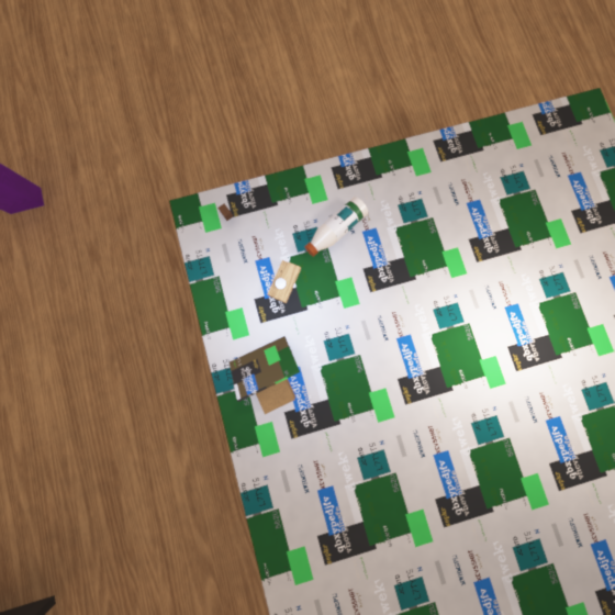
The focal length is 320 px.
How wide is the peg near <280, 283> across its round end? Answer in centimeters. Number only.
2.2
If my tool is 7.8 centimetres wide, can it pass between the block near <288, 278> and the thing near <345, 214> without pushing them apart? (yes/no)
No
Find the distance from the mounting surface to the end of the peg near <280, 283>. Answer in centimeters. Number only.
0.9
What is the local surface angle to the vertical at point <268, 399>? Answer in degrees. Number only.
90
